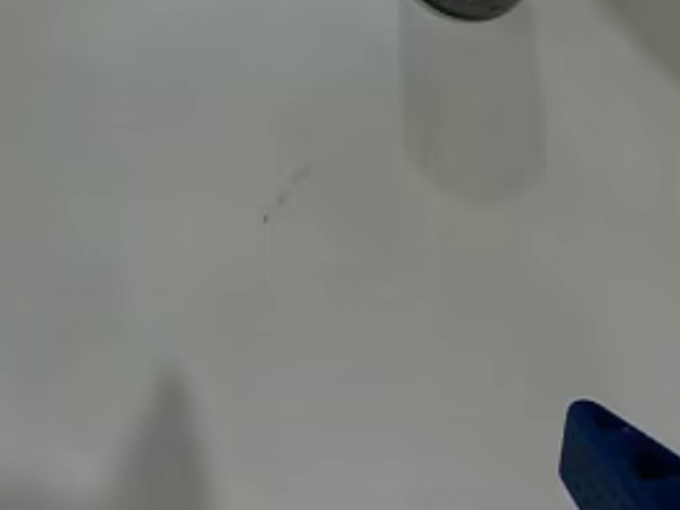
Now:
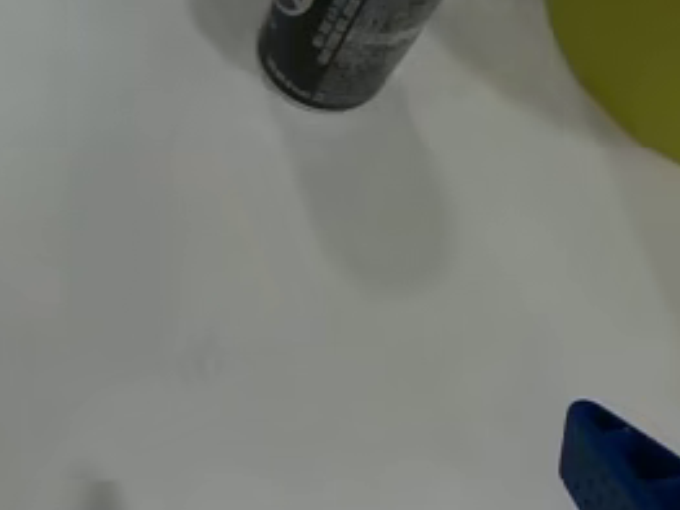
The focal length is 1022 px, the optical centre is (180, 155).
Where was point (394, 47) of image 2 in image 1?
out of view
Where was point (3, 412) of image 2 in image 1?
[81, 196]
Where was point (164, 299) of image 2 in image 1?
[247, 141]
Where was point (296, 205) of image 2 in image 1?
[394, 93]
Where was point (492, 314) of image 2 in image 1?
[553, 240]
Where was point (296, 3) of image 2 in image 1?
out of view
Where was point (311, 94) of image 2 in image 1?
out of view
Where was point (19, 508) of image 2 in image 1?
[71, 276]
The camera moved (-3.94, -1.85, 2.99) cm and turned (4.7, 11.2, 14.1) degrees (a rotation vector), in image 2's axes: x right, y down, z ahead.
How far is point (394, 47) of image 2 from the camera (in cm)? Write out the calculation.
Same point in image 1: out of view, so can't triangulate
Depth ≈ 34.3 cm
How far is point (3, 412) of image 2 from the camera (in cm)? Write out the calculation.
Same point in image 1: (81, 196)
Lens distortion: small
Corrected for the turn = (81, 196) rotated by (-4.7, -11.2, -14.1) degrees = (-102, 332)
Disparity in x = -102 - 3 = -105 px
Pixels from centre = -102 - 180 = -282 px
Depth = (focal length × move right - pixels from centre × move ahead) / disparity = (1022 × (-3.94) - (-282) × 2.99) / (-105) = (-4026.68 - (-843.18)) / (-105) = -3183.5 / (-105) = 30.3 cm
